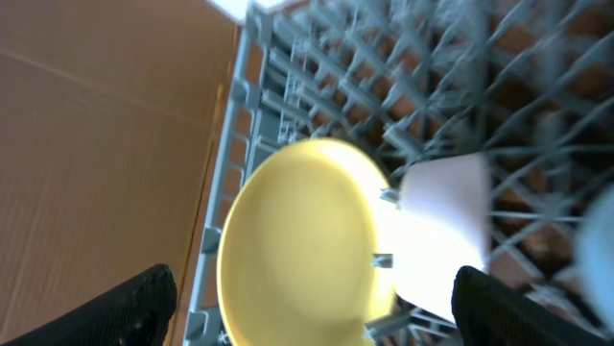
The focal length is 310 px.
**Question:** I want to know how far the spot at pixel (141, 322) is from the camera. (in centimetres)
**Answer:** 8.2

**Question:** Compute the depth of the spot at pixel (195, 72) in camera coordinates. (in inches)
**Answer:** 21.7

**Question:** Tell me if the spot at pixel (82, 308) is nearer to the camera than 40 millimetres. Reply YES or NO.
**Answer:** NO

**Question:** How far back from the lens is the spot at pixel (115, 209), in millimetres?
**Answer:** 458

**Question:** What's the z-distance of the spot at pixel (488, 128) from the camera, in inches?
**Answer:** 11.2

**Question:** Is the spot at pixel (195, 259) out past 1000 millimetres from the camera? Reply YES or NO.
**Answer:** NO

